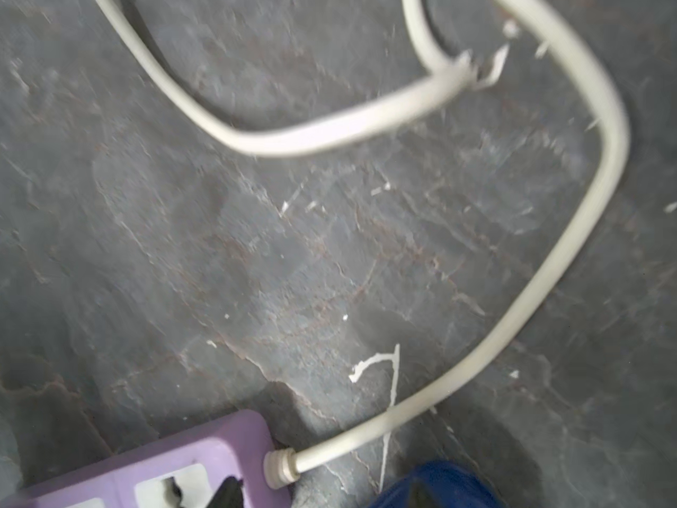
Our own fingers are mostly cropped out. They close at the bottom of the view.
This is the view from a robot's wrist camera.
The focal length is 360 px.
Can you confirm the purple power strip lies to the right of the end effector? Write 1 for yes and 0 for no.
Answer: 0
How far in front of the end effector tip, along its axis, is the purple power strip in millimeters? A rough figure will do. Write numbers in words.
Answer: thirty-two millimetres
